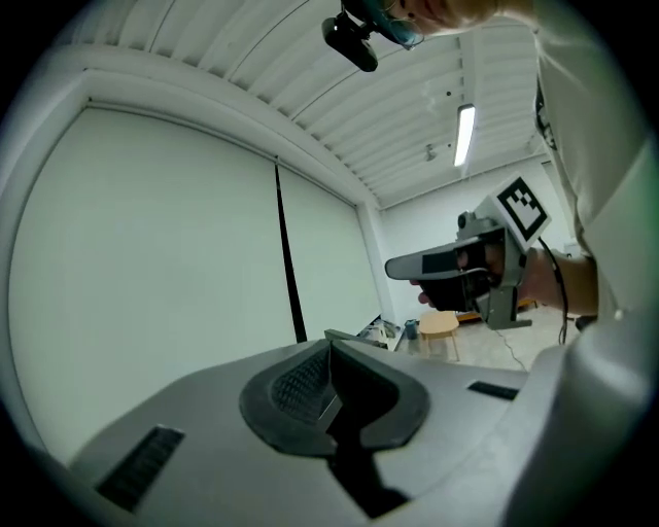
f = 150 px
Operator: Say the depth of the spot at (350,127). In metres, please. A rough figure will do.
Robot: About 1.5 meters.
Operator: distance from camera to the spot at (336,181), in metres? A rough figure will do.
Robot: It's about 2.1 meters away.
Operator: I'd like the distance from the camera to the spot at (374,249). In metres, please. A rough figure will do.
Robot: Maybe 2.7 meters.
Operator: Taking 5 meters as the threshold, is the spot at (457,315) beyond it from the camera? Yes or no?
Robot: No
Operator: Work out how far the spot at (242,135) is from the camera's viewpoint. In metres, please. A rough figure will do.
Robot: Roughly 1.0 meters from the viewpoint.
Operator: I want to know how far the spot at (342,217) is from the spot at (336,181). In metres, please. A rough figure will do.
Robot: Roughly 0.5 meters.
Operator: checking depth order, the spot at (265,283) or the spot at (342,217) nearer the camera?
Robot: The spot at (265,283), I think.
